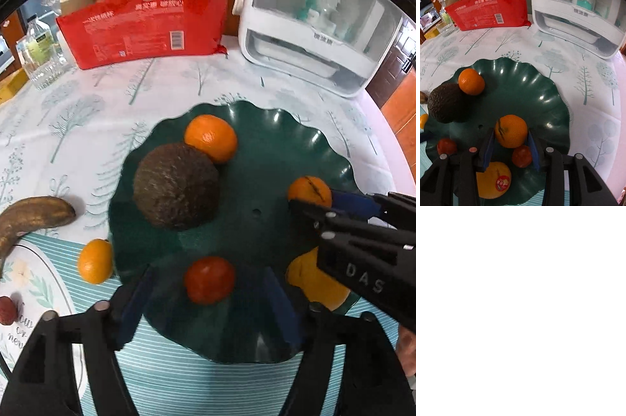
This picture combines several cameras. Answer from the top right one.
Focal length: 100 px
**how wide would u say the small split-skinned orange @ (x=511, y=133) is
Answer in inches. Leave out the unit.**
1.5

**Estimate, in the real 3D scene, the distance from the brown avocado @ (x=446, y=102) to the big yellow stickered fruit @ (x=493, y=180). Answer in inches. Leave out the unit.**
4.4

